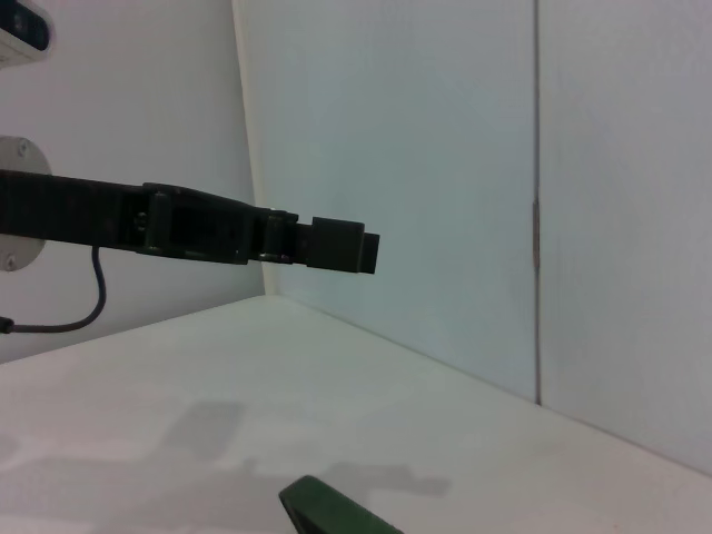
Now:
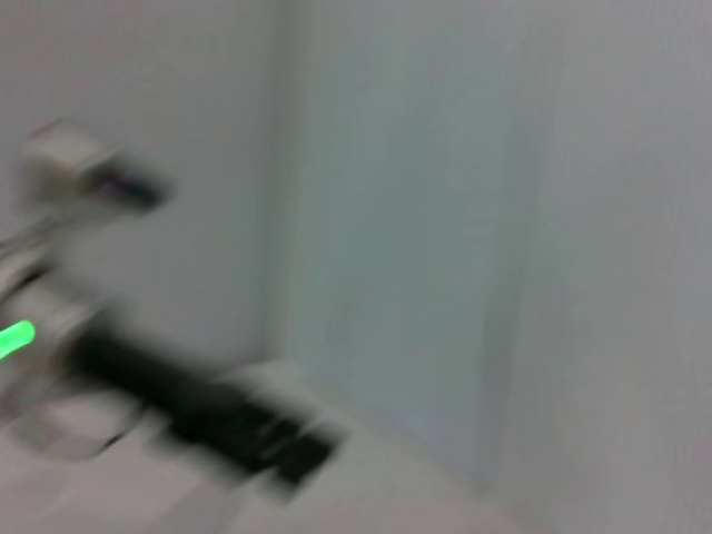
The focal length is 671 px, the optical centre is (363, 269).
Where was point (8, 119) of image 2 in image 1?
out of view
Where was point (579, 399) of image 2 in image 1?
[590, 309]
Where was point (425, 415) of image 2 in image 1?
[406, 358]
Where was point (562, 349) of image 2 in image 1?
[563, 253]
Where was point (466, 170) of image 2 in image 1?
[422, 60]
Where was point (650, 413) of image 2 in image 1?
[682, 309]
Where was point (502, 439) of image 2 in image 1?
[500, 371]
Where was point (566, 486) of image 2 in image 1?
[584, 412]
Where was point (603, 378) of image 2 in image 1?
[619, 278]
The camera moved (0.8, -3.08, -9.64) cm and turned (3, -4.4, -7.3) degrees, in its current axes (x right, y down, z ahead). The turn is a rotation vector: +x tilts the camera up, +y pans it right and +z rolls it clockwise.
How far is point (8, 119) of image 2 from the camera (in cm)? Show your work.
In image 1: out of view, so can't triangulate
Estimated depth ≈ 64.1 cm
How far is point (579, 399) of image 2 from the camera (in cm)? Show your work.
In image 1: (590, 309)
Lens distortion: small
Without the rotation = (590, 309) rotated by (-3, 4.4, 7.3) degrees = (641, 379)
Disparity in x = 641 - 579 = 62 px
Pixels from centre = 641 - 363 = 278 px
Depth = (focal length · move right - pixels from centre · move ahead) / disparity = (671 · 0.8 - 278 · (-9.64)) / 62 = (536.8 - (-2679.92)) / 62 = 3216.72 / 62 = 51.9 cm
